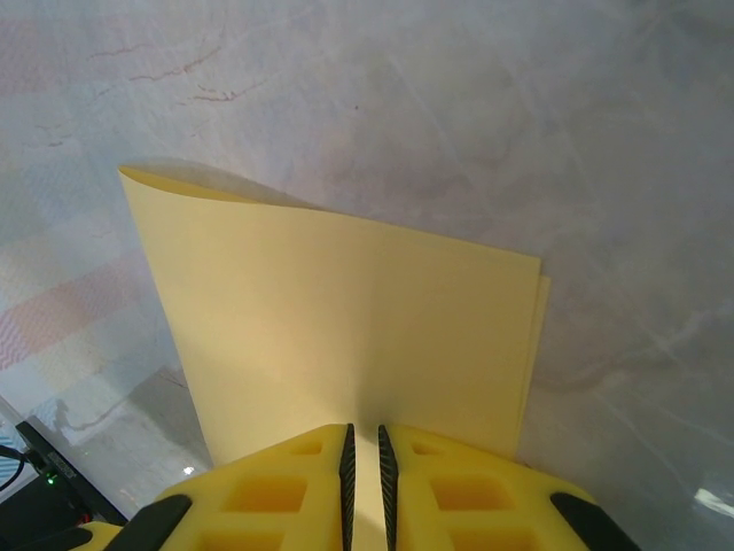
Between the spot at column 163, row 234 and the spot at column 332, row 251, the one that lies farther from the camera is the spot at column 163, row 234.
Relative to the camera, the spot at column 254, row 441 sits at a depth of 13.4 cm.
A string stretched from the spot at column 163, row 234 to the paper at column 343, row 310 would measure 5.2 cm.
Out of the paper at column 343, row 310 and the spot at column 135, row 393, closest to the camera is the paper at column 343, row 310.
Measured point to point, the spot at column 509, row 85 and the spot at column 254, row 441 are 12.0 cm apart.
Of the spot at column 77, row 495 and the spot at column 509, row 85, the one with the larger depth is the spot at column 77, row 495.
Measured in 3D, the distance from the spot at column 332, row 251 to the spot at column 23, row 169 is 12.5 cm.
